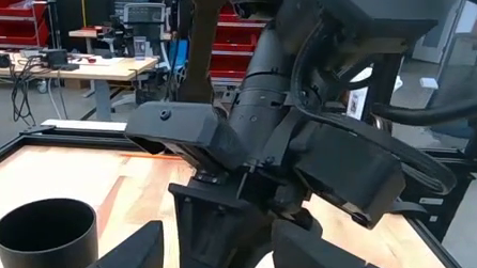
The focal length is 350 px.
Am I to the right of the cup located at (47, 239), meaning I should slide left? yes
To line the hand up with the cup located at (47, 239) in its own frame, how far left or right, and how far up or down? 137 mm left; 102 mm down
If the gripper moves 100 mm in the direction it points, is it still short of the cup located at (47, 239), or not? yes
